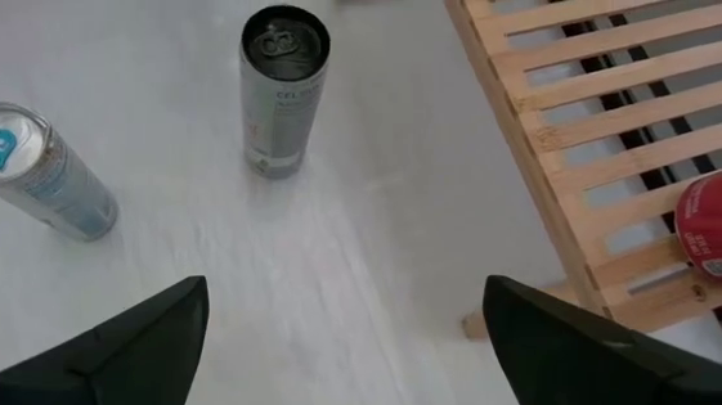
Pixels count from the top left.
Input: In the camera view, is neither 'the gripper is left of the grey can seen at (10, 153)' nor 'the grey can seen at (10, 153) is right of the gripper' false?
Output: no
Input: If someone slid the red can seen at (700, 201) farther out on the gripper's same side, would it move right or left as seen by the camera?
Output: right
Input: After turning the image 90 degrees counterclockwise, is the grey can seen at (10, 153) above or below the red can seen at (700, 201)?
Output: below
